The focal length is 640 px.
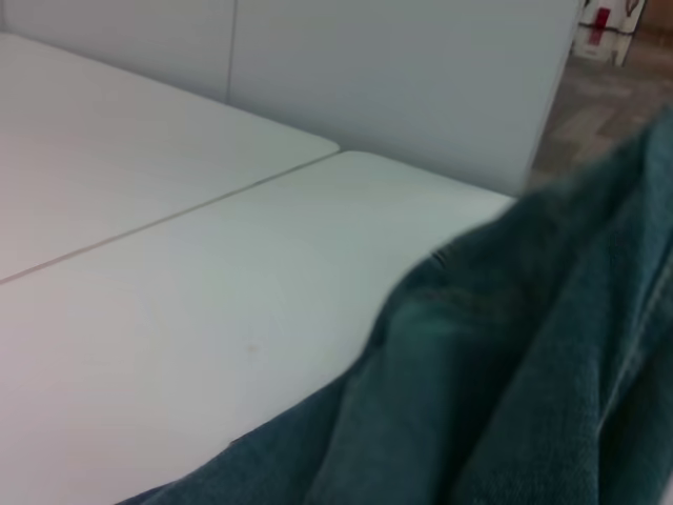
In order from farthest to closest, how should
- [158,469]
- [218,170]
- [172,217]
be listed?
[218,170] > [172,217] > [158,469]

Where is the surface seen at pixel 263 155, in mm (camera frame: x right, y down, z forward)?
(-69, -106, 671)

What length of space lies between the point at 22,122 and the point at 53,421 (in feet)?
1.474

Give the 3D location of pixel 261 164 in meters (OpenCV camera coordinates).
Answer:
(-0.069, -0.093, 0.646)

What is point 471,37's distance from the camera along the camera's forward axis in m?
0.666

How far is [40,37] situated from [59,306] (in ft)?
2.482

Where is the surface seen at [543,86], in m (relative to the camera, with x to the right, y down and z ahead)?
(0.214, -0.170, 0.647)

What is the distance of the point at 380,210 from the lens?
1.902ft

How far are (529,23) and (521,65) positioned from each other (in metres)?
0.040

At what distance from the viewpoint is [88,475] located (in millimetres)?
265

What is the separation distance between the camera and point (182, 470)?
0.274 m

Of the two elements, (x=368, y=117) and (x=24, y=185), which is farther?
(x=368, y=117)

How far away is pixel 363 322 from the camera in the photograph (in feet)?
1.325

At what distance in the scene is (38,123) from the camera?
2.124 ft

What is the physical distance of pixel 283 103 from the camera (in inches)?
31.73

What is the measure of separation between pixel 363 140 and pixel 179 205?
1.009 ft

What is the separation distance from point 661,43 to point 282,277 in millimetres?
6254

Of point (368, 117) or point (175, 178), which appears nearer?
point (175, 178)

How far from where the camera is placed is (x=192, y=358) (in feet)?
1.131

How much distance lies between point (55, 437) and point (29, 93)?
22.63 inches

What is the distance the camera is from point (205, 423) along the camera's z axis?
302 mm

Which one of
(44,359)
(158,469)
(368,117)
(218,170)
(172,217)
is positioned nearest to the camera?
(158,469)
